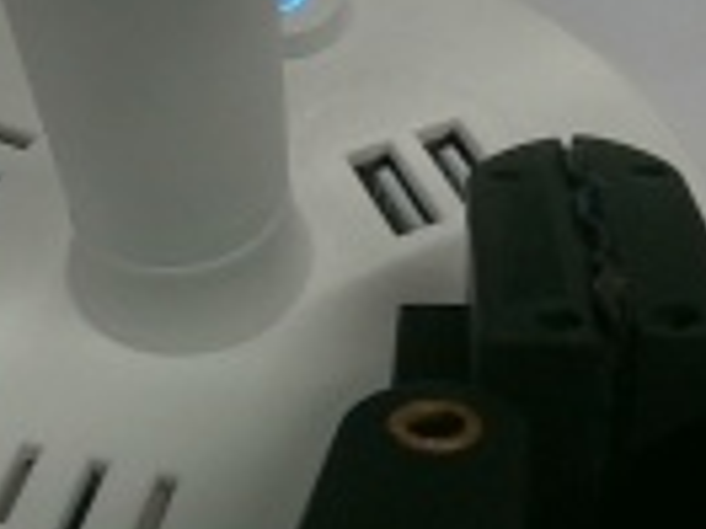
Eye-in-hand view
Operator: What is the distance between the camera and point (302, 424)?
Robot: 10.8 cm
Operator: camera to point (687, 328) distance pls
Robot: 7.6 cm
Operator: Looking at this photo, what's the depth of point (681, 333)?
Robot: 7.5 cm
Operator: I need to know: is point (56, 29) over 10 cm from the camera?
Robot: no
